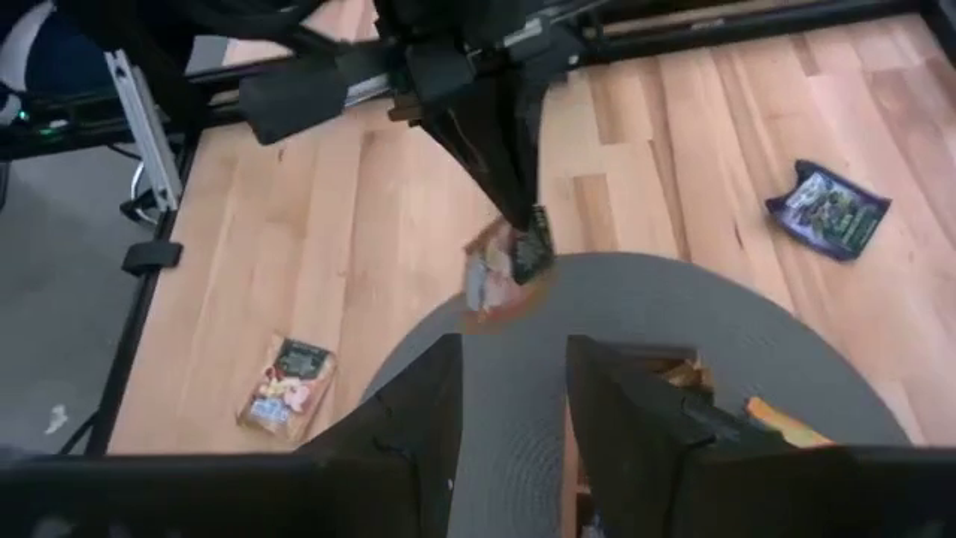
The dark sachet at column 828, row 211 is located 0.37 metres from the end effector's fingertips.
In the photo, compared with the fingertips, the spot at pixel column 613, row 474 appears lower.
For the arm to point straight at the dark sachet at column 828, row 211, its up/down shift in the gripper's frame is 0.03 metres down.
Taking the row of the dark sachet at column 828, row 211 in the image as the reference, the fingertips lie below it.
